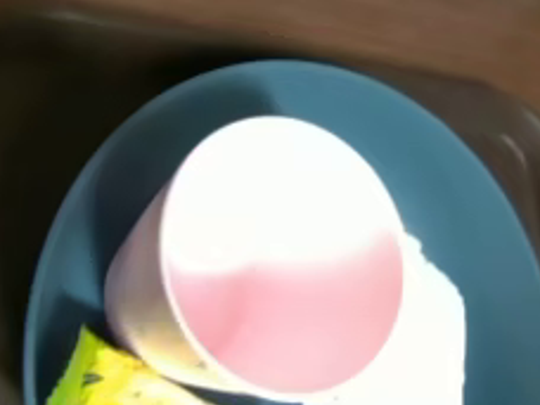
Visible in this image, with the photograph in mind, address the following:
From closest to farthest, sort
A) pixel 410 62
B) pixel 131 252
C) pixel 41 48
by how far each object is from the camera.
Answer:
pixel 131 252, pixel 41 48, pixel 410 62

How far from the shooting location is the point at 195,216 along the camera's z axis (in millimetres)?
195

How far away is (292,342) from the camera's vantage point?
8.05 inches

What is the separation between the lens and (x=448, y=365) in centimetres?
29.6

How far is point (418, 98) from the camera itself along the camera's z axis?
35.6 centimetres

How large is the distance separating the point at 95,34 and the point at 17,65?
1.26 inches

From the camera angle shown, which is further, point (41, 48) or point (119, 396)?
point (41, 48)

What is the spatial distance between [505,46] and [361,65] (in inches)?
4.00

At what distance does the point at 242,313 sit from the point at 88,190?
60 millimetres

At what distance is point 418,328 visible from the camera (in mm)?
293

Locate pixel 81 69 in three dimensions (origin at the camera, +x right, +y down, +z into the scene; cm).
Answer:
(-6.7, -4.8, 28.6)

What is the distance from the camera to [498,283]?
307 mm

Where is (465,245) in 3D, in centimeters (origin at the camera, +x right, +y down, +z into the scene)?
(8.1, 1.8, 31.1)

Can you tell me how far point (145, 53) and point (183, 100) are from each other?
0.199ft

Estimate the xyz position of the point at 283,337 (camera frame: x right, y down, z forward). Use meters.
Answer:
(0.004, 0.036, 0.204)

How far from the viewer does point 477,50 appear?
0.393 metres

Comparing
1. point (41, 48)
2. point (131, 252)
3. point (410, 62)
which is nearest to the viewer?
point (131, 252)

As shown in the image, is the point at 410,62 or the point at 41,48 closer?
the point at 41,48

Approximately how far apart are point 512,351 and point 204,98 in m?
0.158

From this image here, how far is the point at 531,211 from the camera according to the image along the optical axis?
37.9cm

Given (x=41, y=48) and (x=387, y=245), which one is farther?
(x=41, y=48)

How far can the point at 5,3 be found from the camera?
0.920ft
